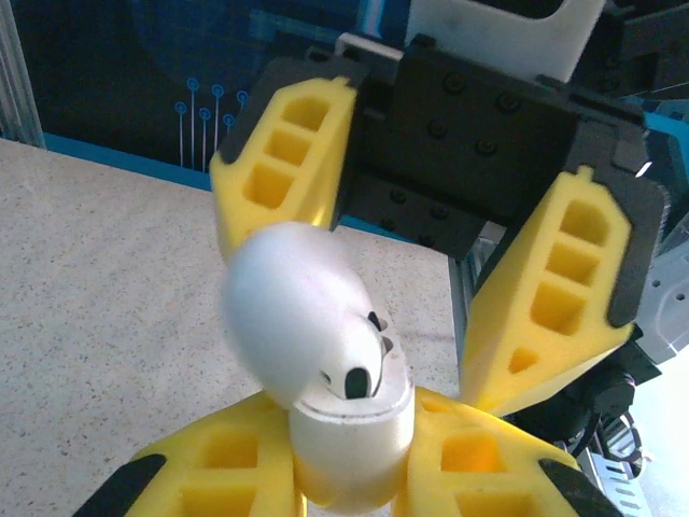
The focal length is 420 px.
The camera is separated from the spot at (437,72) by 12 cm.
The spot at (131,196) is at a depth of 57 cm.
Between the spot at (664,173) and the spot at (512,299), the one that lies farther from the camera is the spot at (664,173).
